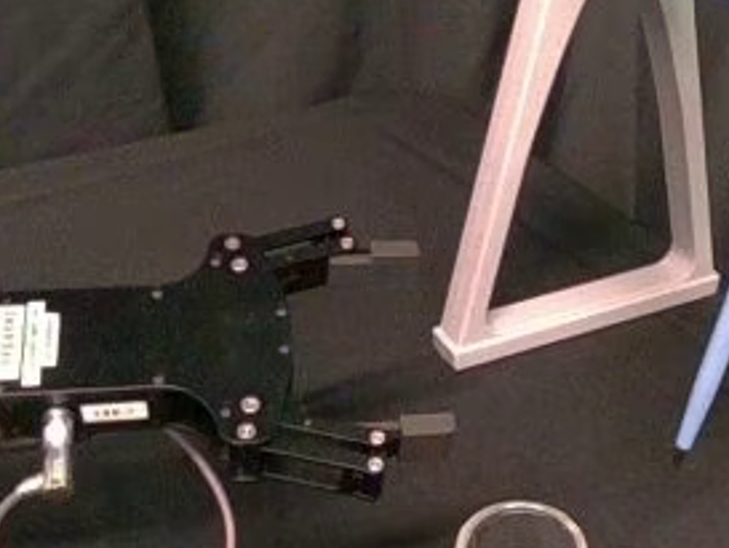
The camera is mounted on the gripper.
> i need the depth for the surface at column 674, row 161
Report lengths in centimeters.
Roughly 53.7 cm from the viewpoint.
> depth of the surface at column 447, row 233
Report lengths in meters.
Depth: 0.648 m.
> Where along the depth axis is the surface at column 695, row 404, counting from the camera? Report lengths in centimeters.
Close to 35.9 cm.
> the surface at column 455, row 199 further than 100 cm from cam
no
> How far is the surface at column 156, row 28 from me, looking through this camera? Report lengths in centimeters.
75.6 cm from the camera.
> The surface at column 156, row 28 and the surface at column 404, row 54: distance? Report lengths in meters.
Close to 0.193 m.
